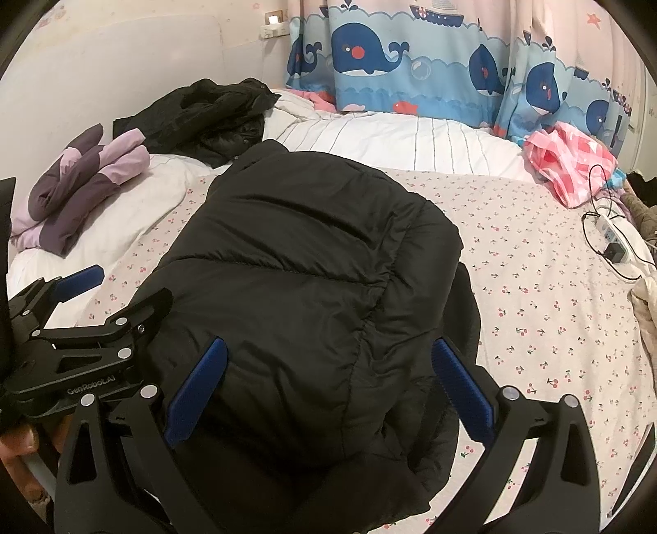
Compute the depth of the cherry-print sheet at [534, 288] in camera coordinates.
Depth: 30.2 centimeters.

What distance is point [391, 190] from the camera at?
Roughly 18.4 centimeters.

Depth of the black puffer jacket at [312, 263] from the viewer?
Maybe 16.1 centimeters.

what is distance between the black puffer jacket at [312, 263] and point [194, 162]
Somewhere around 65.3 centimeters.

